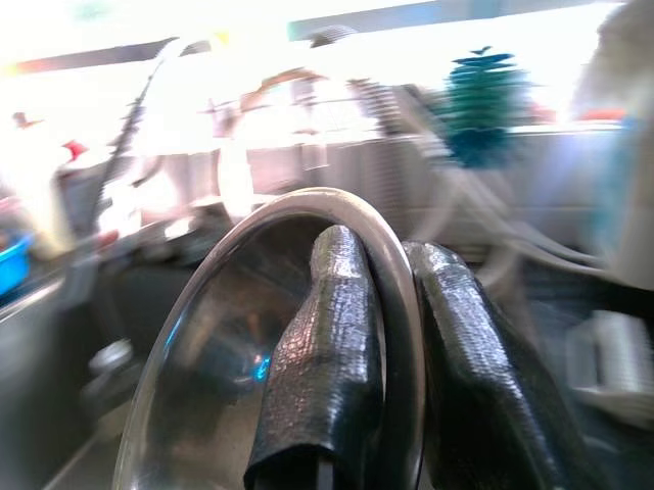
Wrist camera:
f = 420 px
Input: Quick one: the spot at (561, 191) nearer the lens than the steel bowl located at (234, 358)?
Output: No.
